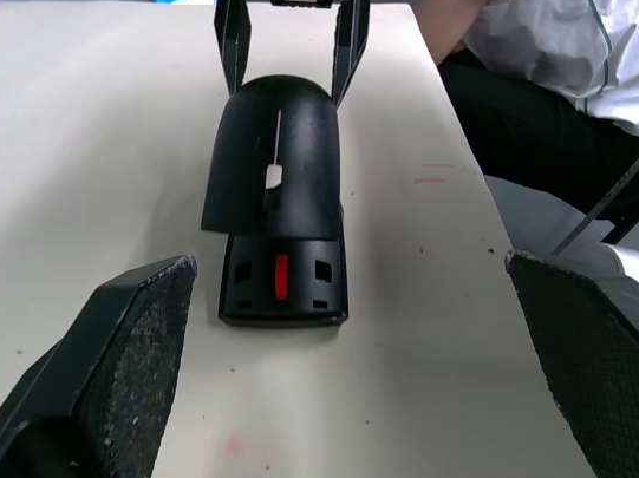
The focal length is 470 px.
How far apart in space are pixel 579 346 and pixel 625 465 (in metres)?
0.02

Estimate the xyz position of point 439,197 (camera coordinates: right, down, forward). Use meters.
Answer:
(0.074, -0.025, 0.289)

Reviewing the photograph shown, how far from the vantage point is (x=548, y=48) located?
2.701ft

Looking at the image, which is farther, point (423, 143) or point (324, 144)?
point (423, 143)

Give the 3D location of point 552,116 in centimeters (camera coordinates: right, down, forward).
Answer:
(41.9, -22.1, 83.4)

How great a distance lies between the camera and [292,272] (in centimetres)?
20.8

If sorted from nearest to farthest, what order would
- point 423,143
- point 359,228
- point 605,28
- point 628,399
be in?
point 628,399 < point 359,228 < point 423,143 < point 605,28

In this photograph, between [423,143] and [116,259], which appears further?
[423,143]

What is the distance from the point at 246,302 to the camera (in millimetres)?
208

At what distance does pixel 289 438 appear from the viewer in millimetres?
169

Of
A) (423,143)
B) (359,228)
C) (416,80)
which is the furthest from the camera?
(416,80)

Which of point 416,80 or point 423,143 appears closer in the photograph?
point 423,143

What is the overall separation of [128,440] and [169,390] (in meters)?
0.02

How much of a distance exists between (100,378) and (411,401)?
0.14m

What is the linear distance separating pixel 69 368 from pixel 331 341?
0.15 m

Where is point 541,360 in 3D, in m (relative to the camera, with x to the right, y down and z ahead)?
(0.044, 0.024, 0.093)

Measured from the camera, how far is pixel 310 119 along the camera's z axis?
20.9cm

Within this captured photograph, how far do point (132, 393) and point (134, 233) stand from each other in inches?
8.33

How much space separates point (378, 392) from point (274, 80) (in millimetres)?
145

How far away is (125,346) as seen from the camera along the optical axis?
0.220ft

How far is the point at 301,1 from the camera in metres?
0.25

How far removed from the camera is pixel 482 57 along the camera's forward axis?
910 millimetres

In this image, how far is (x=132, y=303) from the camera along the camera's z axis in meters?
0.07
